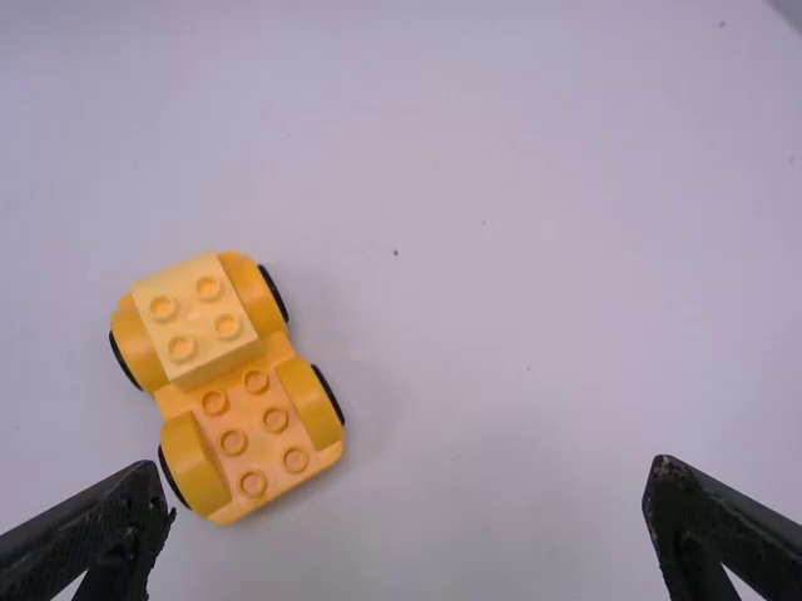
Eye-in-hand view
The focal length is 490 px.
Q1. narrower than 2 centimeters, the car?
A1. Nope

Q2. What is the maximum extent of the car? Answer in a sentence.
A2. I'd guess 8.9 centimeters.

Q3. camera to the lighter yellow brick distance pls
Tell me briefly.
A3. 16.7 centimeters.

